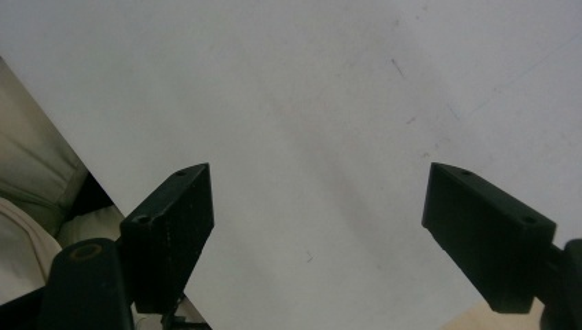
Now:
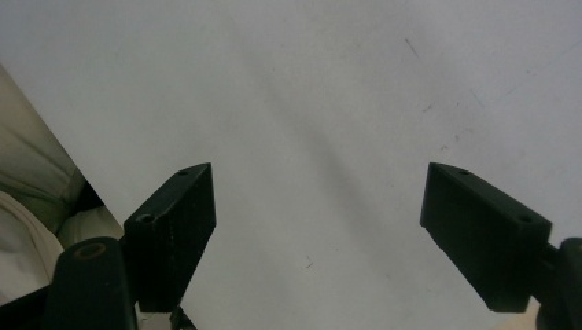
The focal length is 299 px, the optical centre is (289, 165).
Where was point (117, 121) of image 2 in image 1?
[130, 131]
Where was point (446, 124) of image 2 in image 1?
[428, 134]
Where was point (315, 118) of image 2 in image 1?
[313, 129]
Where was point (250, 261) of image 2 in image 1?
[255, 258]
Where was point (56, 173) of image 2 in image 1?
[54, 179]
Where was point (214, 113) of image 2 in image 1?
[222, 124]
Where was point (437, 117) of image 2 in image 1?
[419, 128]
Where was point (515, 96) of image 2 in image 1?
[484, 110]
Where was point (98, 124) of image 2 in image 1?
[111, 133]
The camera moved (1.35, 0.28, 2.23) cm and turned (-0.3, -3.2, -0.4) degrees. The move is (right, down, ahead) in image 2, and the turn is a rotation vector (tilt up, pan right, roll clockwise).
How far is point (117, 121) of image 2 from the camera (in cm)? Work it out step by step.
Match in image 1: (130, 131)
Lens distortion: small
With the camera's turn undone = (130, 131) rotated by (0.3, 3.2, 0.4) degrees = (151, 129)
Shift in x = 151 - 117 = 34 px
Pixels from centre = 151 - 289 = -138 px
Depth = (focal length * move right - pixels from centre * move ahead) / shift = (299 * 1.35 - (-138) * 2.23) / 34 = (403.65 - (-307.74)) / 34 = 711.39 / 34 = 20.9 cm
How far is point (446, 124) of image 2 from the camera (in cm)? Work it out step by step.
Match in image 1: (428, 134)
Lens distortion: small
With the camera's turn undone = (428, 134) rotated by (0.3, 3.2, 0.4) degrees = (449, 133)
Shift in y = 133 - 124 = 9 px, too small to triangulate
Depth by eye: about 18.6 cm
